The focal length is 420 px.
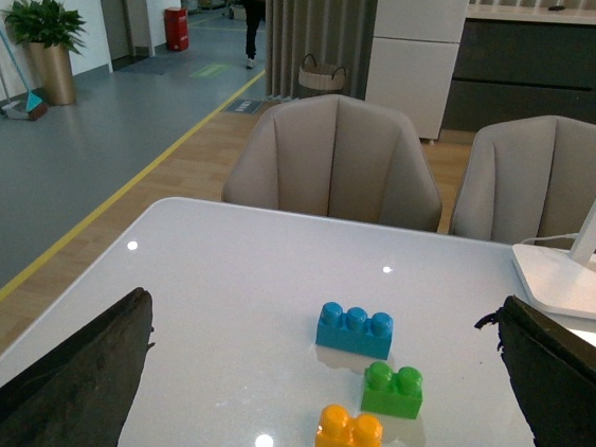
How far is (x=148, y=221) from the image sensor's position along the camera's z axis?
0.82m

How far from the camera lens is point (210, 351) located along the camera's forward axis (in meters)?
0.56

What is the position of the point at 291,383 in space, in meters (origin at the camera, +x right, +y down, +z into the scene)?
(-0.008, 0.196, 0.518)

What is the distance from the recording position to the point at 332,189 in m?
0.95

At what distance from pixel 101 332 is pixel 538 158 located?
986 mm

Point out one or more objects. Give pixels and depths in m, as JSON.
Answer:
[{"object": "blue brick", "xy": [355, 329], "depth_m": 0.537}, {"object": "yellow block", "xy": [348, 434], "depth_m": 0.411}, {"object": "green brick", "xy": [392, 390], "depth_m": 0.465}]

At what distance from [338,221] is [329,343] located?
1.126 feet

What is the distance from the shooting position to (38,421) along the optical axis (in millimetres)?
60

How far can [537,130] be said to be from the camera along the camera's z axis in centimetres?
88.5

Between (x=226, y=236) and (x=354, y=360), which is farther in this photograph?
(x=226, y=236)

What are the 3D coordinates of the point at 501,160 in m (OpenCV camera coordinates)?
(0.417, -0.130, 0.877)

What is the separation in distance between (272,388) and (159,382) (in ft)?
0.45

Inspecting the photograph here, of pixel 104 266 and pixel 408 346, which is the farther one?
pixel 104 266

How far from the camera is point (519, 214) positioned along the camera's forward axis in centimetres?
91.1

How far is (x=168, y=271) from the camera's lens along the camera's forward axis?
69.6 cm

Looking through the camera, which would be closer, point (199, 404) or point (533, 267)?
point (199, 404)

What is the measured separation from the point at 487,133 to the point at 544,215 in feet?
0.73

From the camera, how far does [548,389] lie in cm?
8.4
